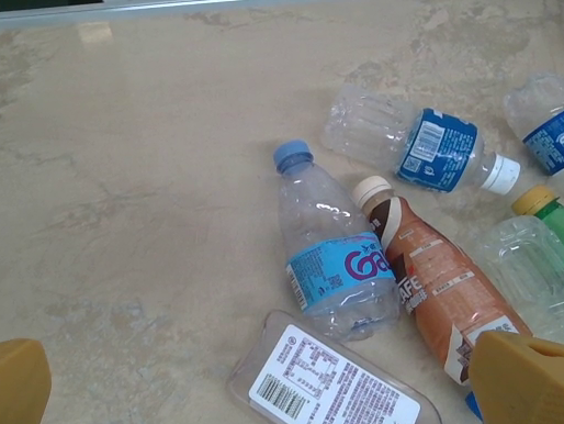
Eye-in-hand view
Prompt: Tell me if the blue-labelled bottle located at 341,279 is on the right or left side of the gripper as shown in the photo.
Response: right

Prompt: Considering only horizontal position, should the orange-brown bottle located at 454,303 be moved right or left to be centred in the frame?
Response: left

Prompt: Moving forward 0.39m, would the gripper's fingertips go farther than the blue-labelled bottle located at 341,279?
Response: yes

